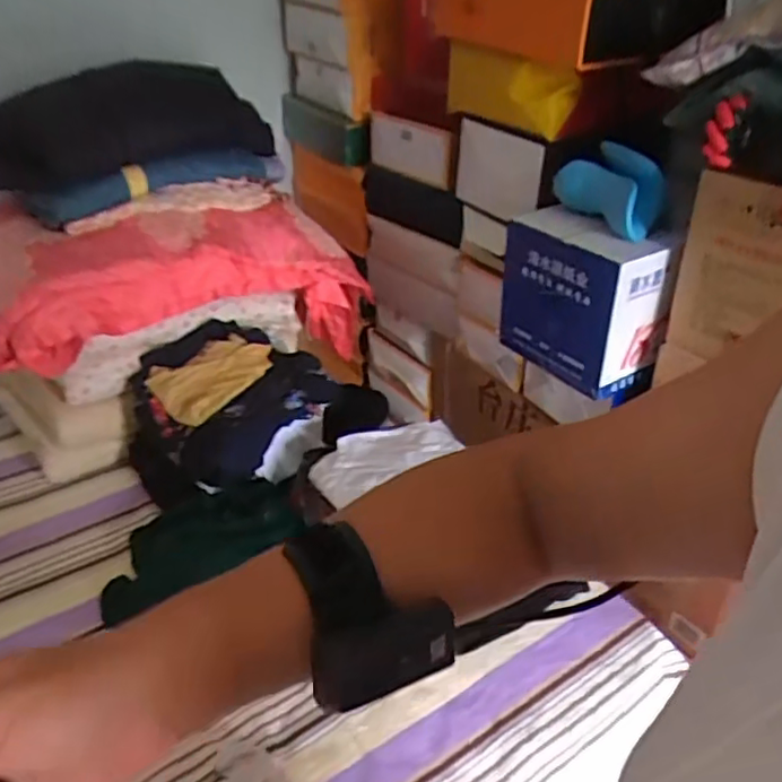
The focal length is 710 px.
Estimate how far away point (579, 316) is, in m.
1.170
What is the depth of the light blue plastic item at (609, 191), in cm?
120.3
